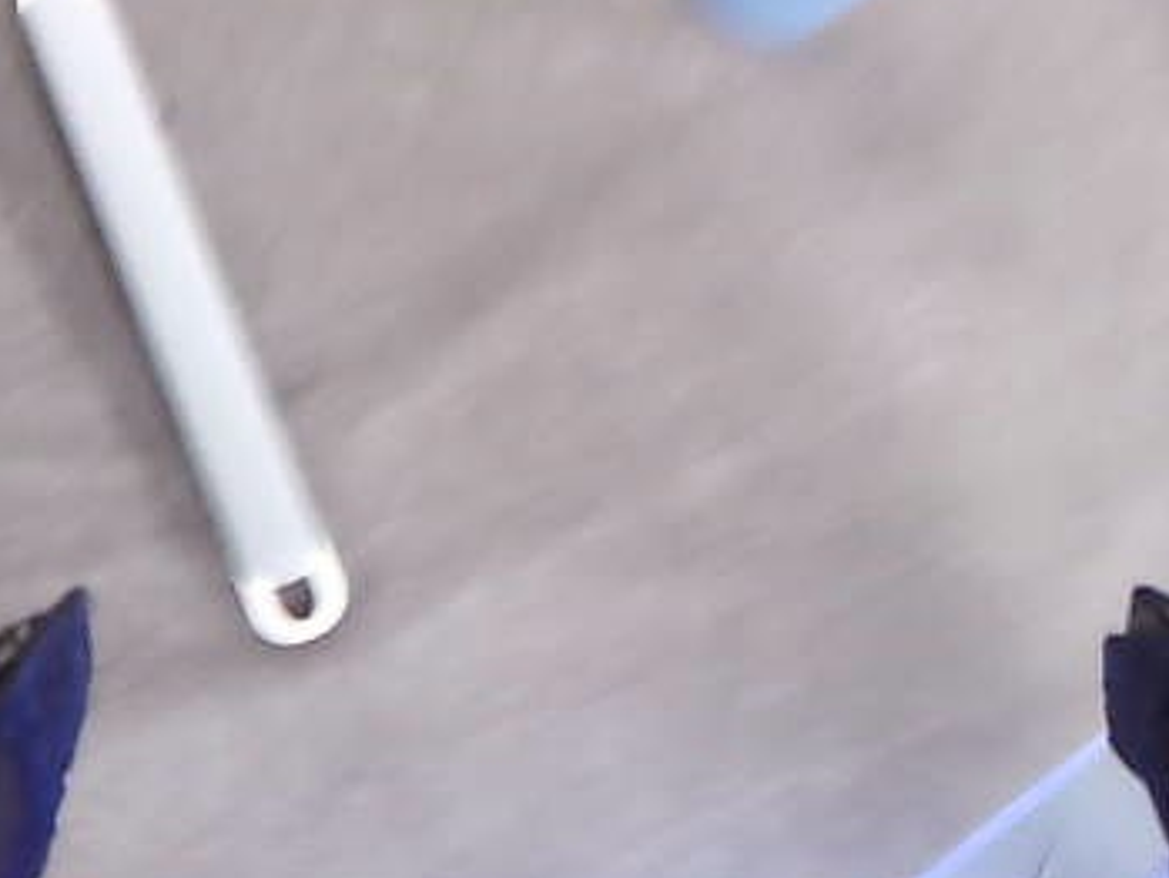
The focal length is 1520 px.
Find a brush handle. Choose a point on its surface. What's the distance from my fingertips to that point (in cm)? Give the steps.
Where the fingertips would meet: at (607, 644), depth: about 13.3 cm
Brush handle: at (283, 554), depth: about 33.3 cm
Forward = object depth - fingertip depth = 33.3 - 13.3 = 20.0 cm
Right of the fingertips: about -7.1 cm
Down from the fingertips: about 2.1 cm
Straight-line distance = sqrt(forward^2 + right^2 + down^2) = sqrt(20.0^2 + (-7.1)^2 + 2.1^2) = 21.3 cm
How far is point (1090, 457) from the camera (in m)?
0.45
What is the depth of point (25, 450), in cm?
32.9
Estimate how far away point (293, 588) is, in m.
0.34
